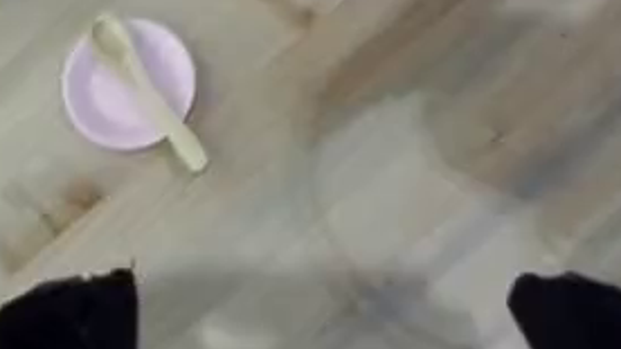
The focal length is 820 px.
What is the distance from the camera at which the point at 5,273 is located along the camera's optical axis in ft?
1.51

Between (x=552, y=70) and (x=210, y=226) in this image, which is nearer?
(x=210, y=226)

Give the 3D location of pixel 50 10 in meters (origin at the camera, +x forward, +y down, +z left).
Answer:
(0.494, -0.102, 0.160)

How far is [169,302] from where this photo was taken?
1.533 ft

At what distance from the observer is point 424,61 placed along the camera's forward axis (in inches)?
20.17

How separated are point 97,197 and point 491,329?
237 millimetres

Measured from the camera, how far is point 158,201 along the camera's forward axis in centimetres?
47.8

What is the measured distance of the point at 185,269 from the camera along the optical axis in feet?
1.55

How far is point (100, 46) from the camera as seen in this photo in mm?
477

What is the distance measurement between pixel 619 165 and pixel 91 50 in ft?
1.02

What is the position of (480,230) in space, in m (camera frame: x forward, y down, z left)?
(0.496, 0.033, -0.094)

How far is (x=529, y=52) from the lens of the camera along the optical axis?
52.0 centimetres

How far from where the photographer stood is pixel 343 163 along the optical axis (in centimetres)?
49.5

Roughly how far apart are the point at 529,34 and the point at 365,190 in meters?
0.13

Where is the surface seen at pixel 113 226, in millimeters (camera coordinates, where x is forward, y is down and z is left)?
(472, 30, 115)

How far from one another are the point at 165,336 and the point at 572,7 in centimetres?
30.5

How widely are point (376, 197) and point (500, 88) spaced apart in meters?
0.10

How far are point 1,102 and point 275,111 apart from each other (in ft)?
0.55

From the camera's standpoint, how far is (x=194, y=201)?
18.93 inches
